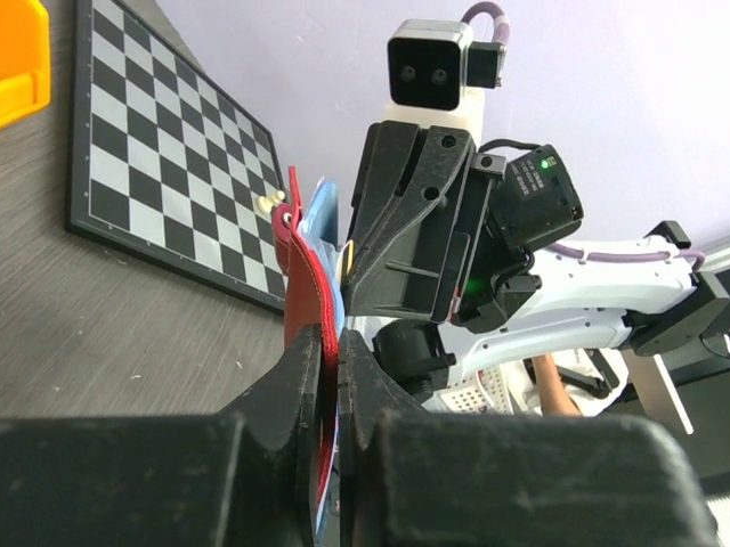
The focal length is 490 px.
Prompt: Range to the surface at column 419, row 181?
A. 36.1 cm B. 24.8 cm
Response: B.

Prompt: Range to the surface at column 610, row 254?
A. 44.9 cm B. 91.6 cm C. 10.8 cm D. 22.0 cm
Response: A.

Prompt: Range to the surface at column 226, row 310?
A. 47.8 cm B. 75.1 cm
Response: A.

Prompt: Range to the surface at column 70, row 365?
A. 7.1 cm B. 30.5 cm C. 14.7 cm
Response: B.

